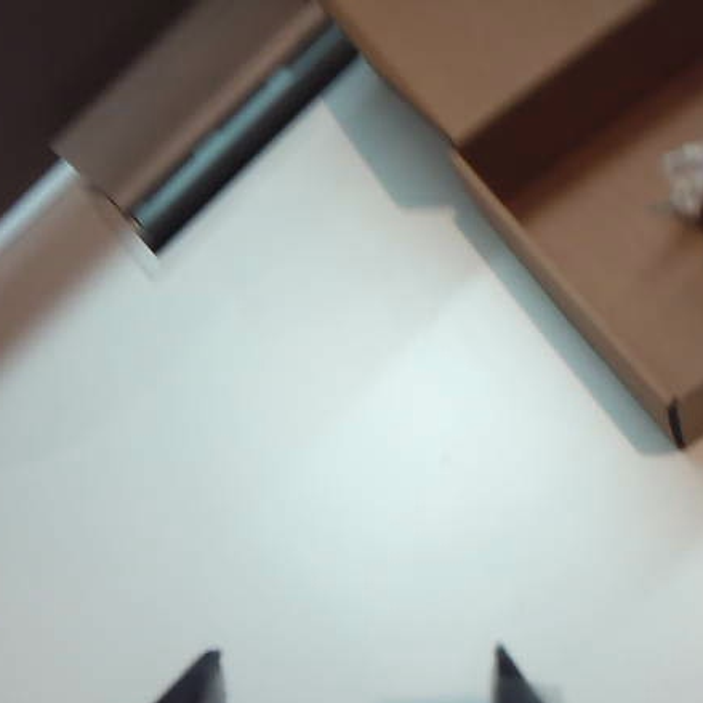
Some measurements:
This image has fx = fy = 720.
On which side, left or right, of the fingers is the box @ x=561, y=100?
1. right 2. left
1

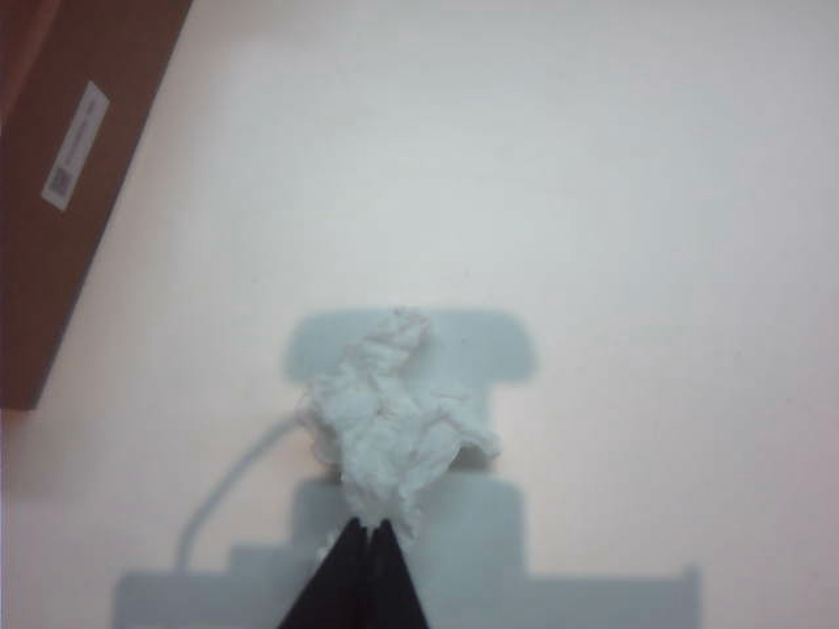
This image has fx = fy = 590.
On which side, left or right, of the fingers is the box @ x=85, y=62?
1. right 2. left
2

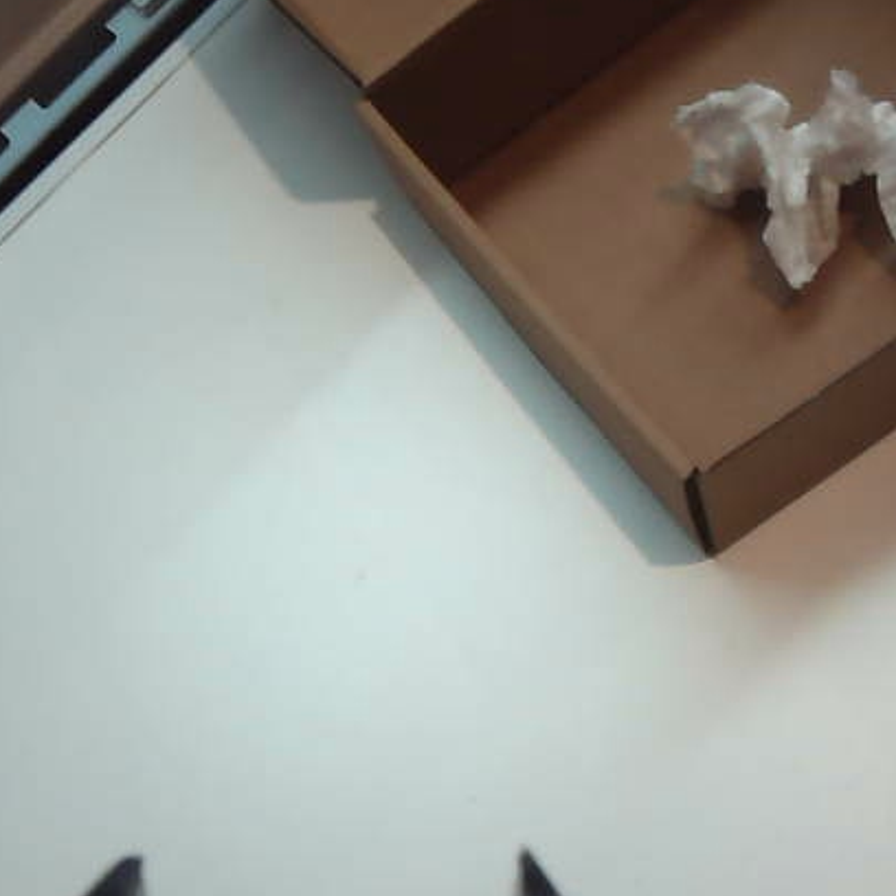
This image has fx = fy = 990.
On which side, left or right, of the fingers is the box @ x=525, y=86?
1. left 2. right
2

